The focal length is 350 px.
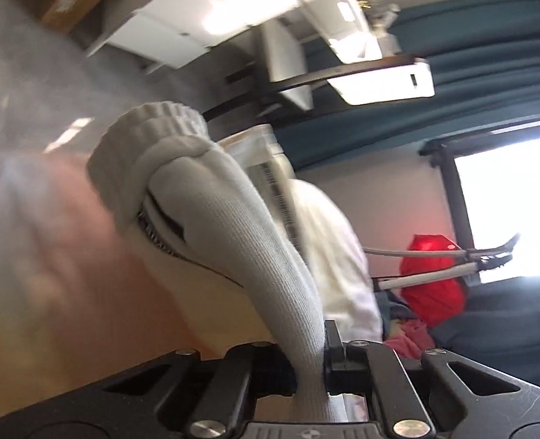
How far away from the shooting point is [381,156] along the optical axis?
1828 mm

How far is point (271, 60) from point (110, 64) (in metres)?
0.612

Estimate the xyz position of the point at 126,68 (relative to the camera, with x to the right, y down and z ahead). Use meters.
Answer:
(-0.550, -0.567, 1.140)

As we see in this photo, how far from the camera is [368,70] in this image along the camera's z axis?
1096 millimetres

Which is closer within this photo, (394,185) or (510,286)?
(510,286)

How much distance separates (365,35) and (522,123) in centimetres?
105.6

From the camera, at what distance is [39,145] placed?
0.796 metres

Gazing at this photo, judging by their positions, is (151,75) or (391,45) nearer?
(151,75)

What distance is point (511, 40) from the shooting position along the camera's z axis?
1.383 metres

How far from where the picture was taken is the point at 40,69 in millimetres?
811

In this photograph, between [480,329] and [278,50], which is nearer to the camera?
[278,50]

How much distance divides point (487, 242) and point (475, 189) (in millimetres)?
302

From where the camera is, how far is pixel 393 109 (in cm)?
167.8

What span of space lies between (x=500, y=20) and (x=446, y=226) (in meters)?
1.236

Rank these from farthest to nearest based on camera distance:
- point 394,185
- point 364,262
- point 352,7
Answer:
point 394,185
point 352,7
point 364,262

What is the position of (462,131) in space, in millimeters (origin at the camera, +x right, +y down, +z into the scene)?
(992, -477, 1576)

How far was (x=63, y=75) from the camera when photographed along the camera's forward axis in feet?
2.907

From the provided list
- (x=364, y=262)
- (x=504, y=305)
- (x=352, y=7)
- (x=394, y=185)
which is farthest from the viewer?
(x=394, y=185)

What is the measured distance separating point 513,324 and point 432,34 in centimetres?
163.9

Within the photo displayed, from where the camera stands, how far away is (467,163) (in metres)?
1.707

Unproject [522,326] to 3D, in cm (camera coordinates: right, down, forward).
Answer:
(131.9, 55.5, 141.3)

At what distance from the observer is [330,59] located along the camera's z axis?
1.720 metres

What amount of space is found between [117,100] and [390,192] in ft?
4.670
